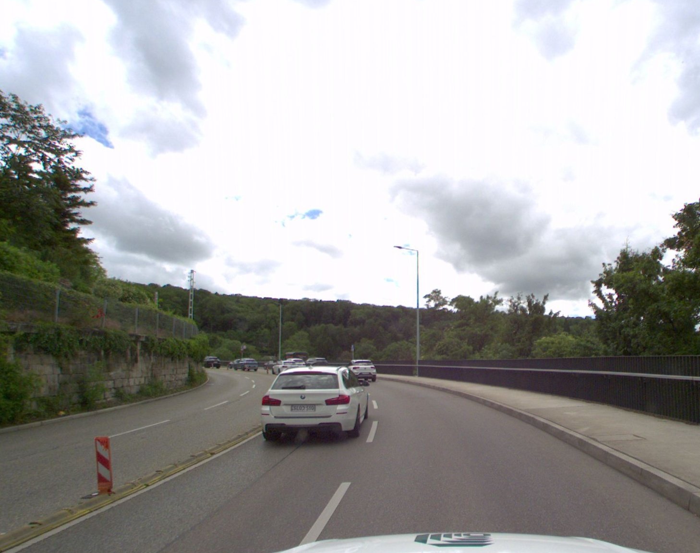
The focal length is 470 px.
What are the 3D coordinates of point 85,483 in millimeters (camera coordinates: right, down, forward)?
(-3232, 2595, 6296)

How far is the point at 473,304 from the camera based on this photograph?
129ft

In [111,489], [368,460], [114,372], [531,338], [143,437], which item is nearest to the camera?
[111,489]

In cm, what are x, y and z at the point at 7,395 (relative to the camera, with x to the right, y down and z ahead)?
(-832, 306, 1333)

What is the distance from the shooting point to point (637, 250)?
16.0 meters

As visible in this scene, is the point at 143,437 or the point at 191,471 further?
the point at 143,437

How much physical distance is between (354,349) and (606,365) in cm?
4190

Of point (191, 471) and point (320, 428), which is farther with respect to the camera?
point (320, 428)

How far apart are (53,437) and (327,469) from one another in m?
8.21

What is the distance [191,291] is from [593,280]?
37.1 metres

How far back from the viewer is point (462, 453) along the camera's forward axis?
22.8ft

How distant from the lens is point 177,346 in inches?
1006

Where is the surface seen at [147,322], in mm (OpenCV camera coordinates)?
(-9003, 2289, 23829)

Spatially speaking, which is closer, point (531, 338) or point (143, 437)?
point (143, 437)

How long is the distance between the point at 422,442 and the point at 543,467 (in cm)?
288

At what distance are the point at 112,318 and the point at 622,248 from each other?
2023 cm

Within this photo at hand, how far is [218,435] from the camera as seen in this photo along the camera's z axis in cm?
1068

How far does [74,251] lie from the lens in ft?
122

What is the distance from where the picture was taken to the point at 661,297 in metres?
12.8

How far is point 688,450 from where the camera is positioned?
17.3ft

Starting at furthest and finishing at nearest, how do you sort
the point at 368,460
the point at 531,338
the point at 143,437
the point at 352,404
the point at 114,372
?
the point at 531,338 > the point at 114,372 > the point at 143,437 > the point at 352,404 > the point at 368,460

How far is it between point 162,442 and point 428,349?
137 feet

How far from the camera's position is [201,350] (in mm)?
31743
